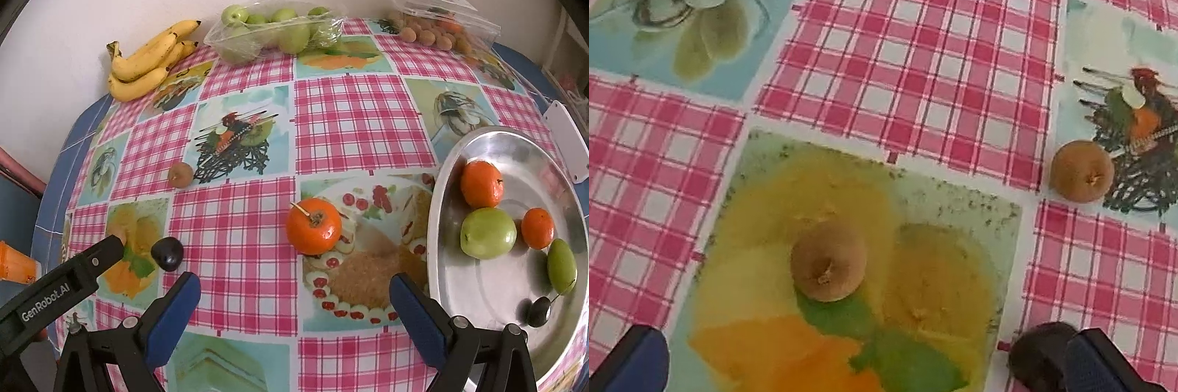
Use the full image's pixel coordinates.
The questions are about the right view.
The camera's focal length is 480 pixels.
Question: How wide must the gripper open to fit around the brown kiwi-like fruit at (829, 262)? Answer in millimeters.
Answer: 26 mm

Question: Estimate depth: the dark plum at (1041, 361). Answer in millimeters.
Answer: 139 mm

